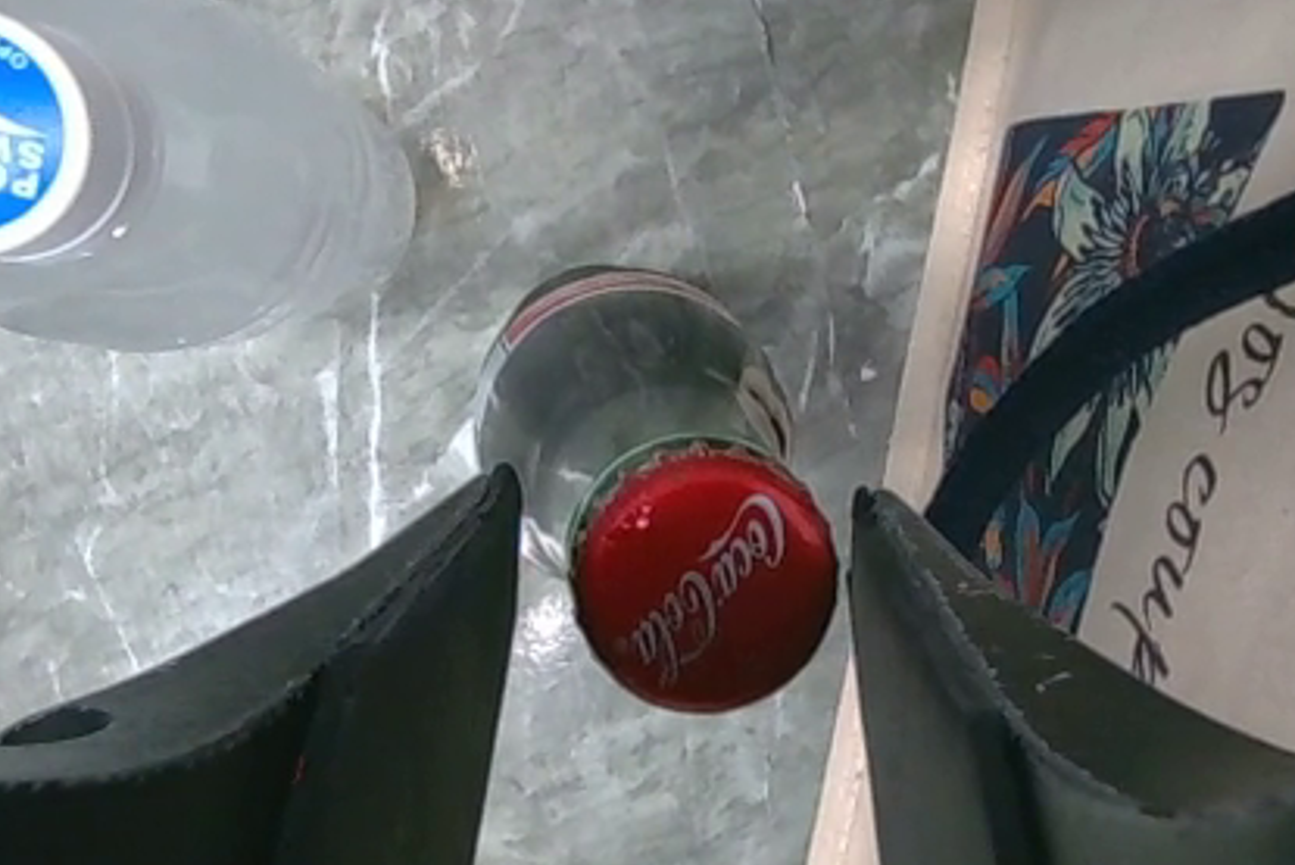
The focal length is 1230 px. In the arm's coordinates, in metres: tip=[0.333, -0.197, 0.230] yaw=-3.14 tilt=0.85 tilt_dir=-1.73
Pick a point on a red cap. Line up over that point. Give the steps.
Red cap: at (706, 573)
Going straight down, the gripper lands at: (683, 508)
Gap right in the image: about -0.001 m
Gap up in the image: about -0.002 m
Image right, in the arm's axes = (cos(yaw), sin(yaw)) = (cos(-3.14), sin(-3.14)) = (-1.000, -0.002)
Image up, in the arm's axes = (-sin(yaw), cos(yaw)) = (0.002, -1.000)
Move = gap right * image right + gap up * image up = -0.001 * (-1.000, -0.002) + (-0.002) * (0.002, -1.000) = (0.001, 0.002) m
Goal = tip + move = (0.333, -0.197) + (0.001, 0.002) = (0.334, -0.195) m
Distance to move = sqrt(0.001^2 + 0.002^2) = 0.002 m
Lined up before moving (within 0.02 m)? 0.002 < 0.02, so yes
